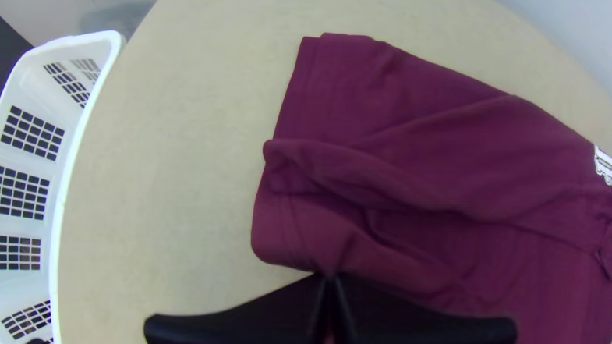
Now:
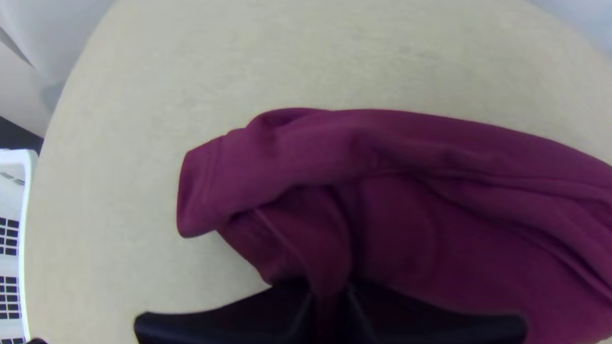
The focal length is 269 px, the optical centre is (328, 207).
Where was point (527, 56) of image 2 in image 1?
[479, 32]
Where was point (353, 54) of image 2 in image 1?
[376, 12]
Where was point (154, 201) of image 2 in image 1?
[259, 54]
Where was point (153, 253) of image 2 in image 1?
[254, 77]
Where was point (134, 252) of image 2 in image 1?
[238, 77]
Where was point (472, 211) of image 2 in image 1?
[429, 81]
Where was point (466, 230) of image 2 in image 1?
[425, 89]
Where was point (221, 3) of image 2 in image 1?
out of view
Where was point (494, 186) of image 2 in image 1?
[441, 74]
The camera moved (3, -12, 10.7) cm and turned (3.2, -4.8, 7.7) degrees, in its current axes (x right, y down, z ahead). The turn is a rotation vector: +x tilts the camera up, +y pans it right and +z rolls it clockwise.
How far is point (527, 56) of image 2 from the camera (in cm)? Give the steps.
Same point in image 1: (479, 32)
Lens distortion: too large to triangulate
Depth by eye ≈ 14.0 cm
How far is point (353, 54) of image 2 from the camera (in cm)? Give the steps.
Same point in image 1: (376, 12)
Lens distortion: too large to triangulate
Depth by eye ≈ 13.7 cm
